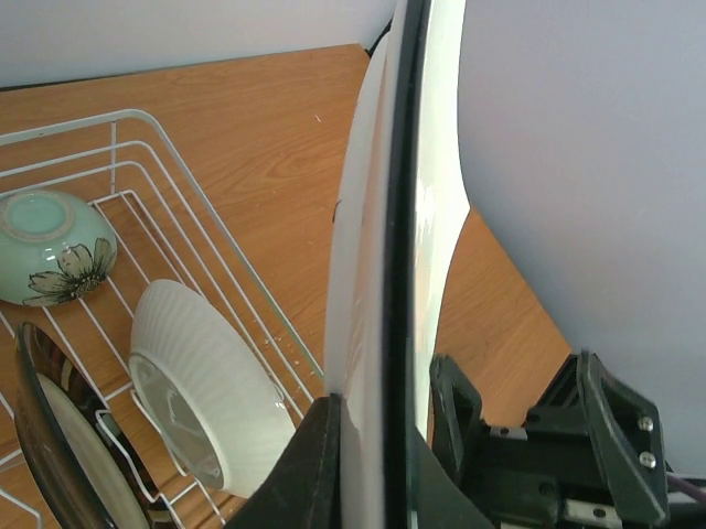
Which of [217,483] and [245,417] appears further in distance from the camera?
[217,483]

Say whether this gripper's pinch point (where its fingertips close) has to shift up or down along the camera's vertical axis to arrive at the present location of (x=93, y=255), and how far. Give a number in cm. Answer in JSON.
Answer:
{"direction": "up", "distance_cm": 4.5}

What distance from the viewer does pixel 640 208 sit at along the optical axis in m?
0.67

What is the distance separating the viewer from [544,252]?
0.80m

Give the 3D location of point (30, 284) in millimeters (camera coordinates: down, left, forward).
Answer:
(17, 279, 374)

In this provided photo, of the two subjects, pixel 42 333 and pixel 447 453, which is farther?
pixel 42 333

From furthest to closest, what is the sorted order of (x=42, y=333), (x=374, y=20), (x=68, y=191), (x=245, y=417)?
(x=374, y=20)
(x=68, y=191)
(x=42, y=333)
(x=245, y=417)

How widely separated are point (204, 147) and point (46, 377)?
34.7 centimetres

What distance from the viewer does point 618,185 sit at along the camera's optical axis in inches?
26.64

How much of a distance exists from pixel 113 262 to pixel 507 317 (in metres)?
0.59

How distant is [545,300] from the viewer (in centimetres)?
83.7

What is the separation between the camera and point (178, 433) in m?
0.33

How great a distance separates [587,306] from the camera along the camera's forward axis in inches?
30.92

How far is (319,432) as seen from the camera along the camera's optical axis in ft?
0.24

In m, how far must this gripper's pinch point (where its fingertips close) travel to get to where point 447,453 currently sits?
0.18

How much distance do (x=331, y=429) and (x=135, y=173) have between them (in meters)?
0.51

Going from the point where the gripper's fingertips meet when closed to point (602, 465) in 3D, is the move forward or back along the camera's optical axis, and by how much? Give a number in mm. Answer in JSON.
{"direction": "forward", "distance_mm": 103}

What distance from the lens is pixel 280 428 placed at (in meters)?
0.27

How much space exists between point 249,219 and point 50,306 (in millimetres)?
237

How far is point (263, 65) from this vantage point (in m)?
0.67

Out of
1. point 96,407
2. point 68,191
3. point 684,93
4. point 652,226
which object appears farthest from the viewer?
point 652,226

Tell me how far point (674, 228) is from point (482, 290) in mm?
296

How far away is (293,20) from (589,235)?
597 millimetres

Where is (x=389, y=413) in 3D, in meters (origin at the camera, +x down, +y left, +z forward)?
(0.027, -0.007, 0.079)

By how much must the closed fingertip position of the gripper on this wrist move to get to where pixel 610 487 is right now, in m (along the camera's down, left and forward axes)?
(0.068, -0.119, 0.102)

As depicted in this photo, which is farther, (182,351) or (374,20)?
(374,20)

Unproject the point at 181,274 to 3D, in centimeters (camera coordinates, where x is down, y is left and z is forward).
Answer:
(1.0, 18.8, 48.2)
